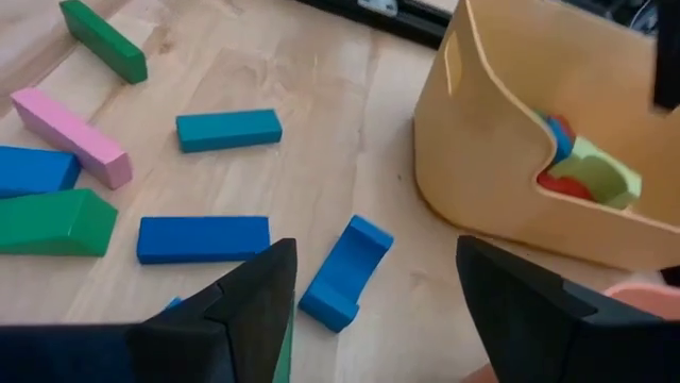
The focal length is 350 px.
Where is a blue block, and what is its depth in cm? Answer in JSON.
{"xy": [329, 299], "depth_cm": 18.1}
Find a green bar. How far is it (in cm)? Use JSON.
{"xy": [90, 30], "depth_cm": 25.0}
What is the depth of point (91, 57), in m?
0.26
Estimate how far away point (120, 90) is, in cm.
25.4
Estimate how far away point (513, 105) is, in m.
0.18
